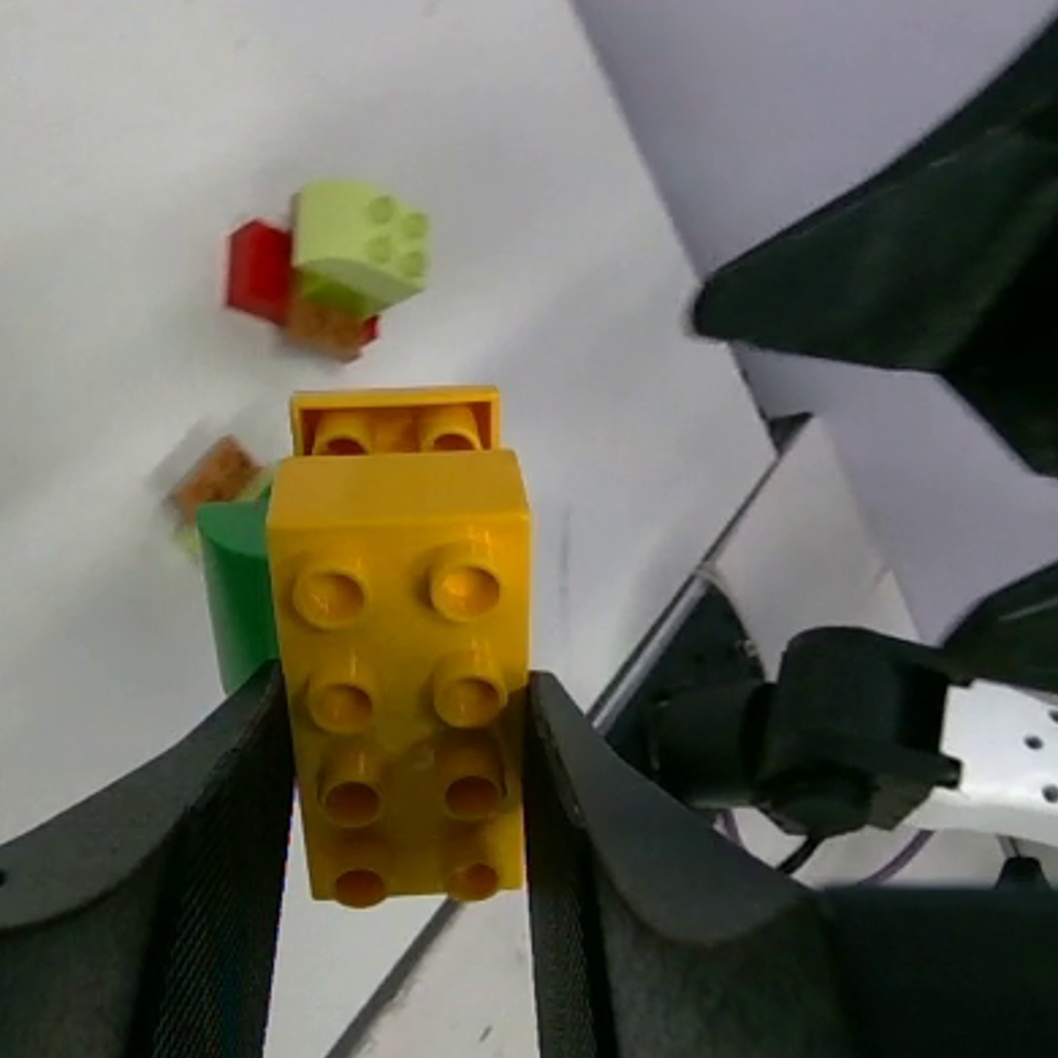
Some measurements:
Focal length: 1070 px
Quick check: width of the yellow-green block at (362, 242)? 5.1 centimetres.
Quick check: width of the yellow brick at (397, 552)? 3.0 centimetres.
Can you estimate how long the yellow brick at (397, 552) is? 6.2 centimetres.
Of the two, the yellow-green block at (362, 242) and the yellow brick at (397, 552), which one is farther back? The yellow-green block.
